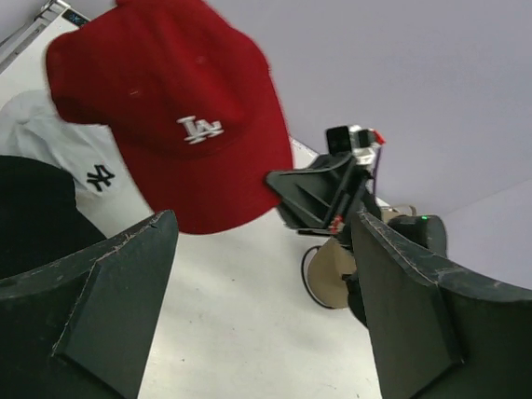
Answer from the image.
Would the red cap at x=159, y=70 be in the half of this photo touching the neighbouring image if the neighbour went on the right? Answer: No.
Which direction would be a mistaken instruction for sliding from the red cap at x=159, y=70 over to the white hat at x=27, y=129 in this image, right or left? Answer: Right.
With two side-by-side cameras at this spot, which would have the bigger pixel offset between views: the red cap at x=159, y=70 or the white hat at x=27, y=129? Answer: The red cap.
